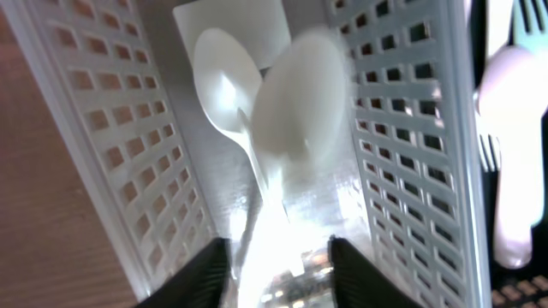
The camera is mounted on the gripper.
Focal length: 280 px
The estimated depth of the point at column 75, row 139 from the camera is 86 mm.
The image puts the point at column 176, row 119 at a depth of 168 mm.
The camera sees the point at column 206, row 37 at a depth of 156 mm.
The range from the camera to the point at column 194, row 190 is 169 mm.
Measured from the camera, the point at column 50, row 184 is 171 mm away.
